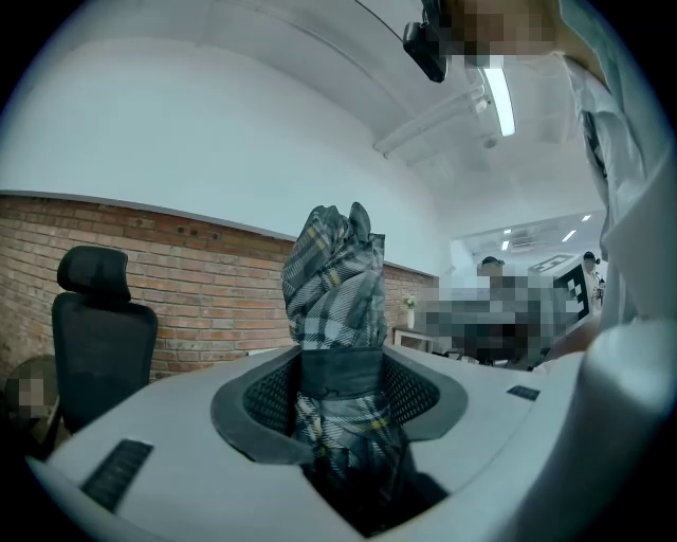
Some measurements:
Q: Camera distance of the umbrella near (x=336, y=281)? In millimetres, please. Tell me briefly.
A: 86 mm from the camera.
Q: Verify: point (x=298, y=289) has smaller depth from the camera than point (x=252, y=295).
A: yes
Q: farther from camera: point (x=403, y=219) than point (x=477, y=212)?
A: no
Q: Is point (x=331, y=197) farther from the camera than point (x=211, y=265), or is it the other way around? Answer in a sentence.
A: I'd go with point (x=331, y=197).
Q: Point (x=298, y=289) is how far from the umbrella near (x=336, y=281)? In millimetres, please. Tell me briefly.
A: approx 23 mm
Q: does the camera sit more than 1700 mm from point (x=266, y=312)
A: no
